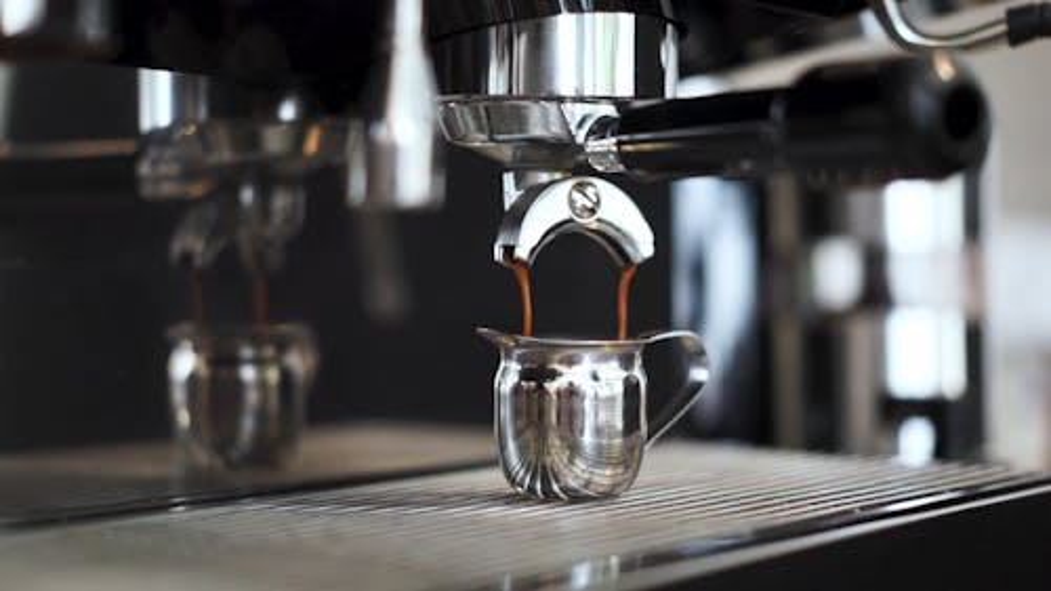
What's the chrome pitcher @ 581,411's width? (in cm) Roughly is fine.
8 cm

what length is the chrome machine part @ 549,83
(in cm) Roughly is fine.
9 cm

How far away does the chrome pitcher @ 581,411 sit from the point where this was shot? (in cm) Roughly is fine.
85 cm

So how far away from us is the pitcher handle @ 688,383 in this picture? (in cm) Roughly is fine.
91 cm

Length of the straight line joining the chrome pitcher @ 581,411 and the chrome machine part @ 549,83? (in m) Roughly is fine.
0.12 m

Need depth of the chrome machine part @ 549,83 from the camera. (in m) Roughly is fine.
0.83 m

